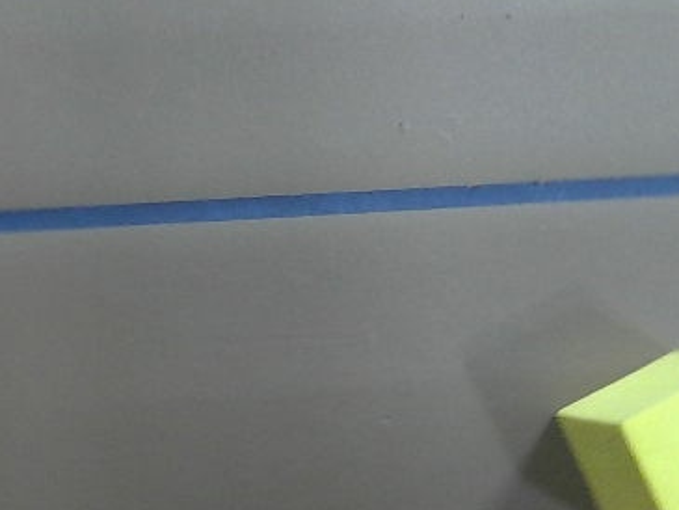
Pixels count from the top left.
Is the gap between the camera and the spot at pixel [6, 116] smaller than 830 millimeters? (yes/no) yes
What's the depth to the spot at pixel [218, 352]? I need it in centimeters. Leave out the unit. 37.1
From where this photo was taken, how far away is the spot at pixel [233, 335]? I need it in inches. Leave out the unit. 14.7
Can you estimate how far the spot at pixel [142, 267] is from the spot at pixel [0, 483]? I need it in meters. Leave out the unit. 0.109
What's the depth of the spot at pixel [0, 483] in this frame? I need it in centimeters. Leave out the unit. 34.8
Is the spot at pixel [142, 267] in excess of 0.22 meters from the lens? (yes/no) yes
